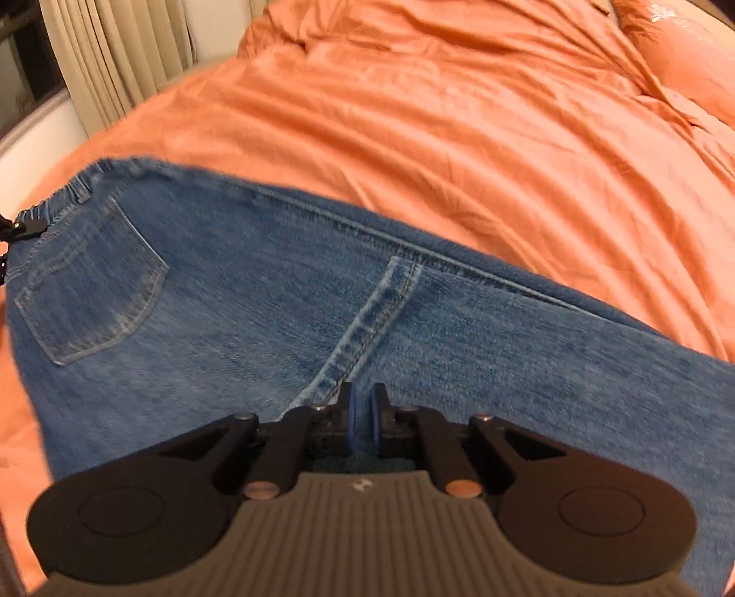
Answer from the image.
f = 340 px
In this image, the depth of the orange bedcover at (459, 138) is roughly 271 mm.
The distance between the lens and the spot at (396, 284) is 168 mm.
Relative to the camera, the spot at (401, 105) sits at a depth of 314 mm.
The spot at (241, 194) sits 241 mm from the camera.
